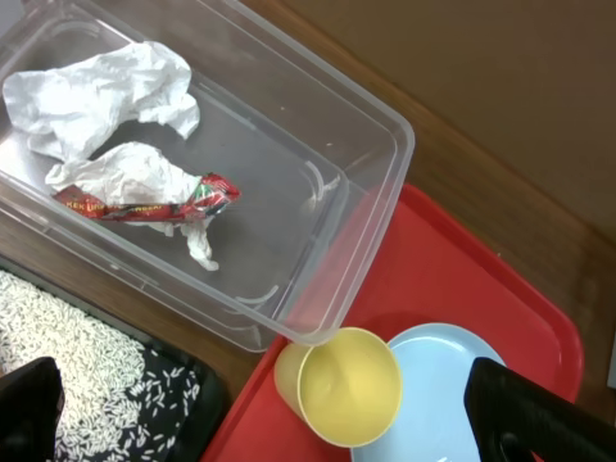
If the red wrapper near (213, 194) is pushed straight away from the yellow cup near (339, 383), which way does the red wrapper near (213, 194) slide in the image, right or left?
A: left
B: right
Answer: A
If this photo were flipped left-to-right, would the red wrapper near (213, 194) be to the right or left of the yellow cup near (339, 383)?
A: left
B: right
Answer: B
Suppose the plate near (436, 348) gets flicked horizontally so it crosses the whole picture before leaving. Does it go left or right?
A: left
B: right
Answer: A
